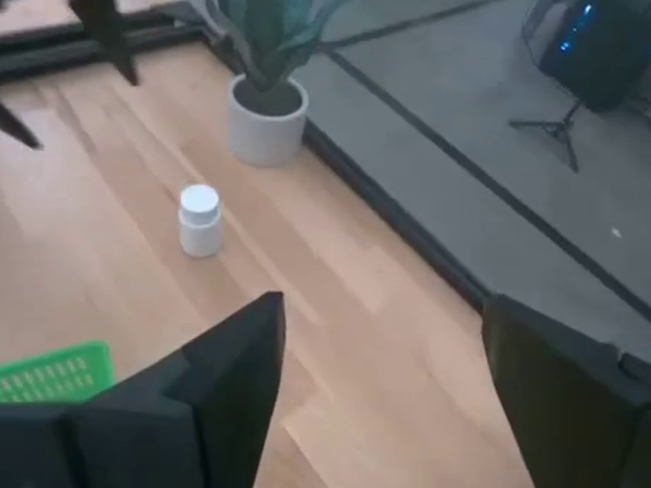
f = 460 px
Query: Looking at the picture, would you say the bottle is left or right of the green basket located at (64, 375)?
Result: Right.
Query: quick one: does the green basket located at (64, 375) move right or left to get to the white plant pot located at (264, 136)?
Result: Right.
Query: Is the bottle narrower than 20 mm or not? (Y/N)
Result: N.
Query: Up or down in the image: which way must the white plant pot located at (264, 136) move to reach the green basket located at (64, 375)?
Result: Down.
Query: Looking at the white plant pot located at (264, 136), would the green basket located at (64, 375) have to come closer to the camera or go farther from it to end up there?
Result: Farther.
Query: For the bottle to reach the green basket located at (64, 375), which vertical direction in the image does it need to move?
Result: Down.
